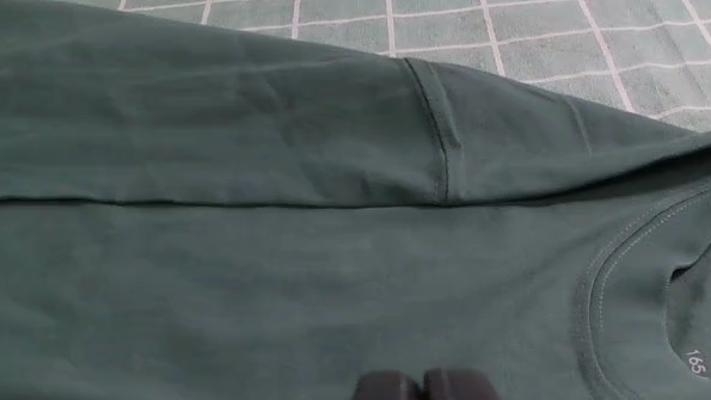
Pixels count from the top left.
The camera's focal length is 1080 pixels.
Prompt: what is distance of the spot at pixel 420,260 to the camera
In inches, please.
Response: approx. 14.8in

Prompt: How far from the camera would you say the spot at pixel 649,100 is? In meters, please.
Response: approx. 0.446m

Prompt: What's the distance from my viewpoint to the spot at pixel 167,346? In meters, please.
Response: approx. 0.352m

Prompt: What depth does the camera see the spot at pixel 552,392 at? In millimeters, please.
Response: approx. 316mm

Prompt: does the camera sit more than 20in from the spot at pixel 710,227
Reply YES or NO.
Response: NO

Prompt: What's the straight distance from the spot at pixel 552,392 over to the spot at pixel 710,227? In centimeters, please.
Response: approx. 9.5cm

